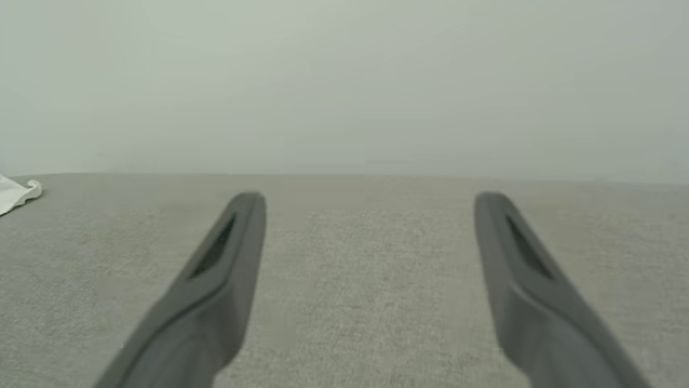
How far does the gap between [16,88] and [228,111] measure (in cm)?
41.6

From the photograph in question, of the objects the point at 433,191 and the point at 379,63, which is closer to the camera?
the point at 433,191

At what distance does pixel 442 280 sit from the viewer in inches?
13.02

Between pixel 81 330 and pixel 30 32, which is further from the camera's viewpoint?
pixel 30 32

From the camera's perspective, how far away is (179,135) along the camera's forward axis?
824 mm

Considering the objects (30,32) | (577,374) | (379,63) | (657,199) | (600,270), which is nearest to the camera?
(577,374)

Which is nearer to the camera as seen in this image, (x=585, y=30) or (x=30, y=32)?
(x=585, y=30)

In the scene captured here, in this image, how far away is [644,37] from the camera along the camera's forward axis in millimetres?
539

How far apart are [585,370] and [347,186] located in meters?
0.422

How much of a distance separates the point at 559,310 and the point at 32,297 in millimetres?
399

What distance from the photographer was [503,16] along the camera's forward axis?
57.8 cm

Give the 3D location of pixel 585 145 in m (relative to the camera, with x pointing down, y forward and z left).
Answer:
(-0.058, 0.613, -0.286)

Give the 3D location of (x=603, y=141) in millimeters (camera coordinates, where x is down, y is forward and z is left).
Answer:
(-63, 603, -303)

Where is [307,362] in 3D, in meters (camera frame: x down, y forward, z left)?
(0.090, 0.285, 0.020)

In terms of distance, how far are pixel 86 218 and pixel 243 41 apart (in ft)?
1.080

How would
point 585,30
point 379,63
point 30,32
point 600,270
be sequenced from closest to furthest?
point 600,270
point 585,30
point 379,63
point 30,32

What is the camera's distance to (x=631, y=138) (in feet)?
1.940

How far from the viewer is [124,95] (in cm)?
82.5

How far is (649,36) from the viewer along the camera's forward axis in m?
0.537

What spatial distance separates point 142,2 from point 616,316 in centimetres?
70.8

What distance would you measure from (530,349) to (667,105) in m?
0.596

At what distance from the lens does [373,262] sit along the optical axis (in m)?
0.359

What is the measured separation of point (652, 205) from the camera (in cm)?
38.6
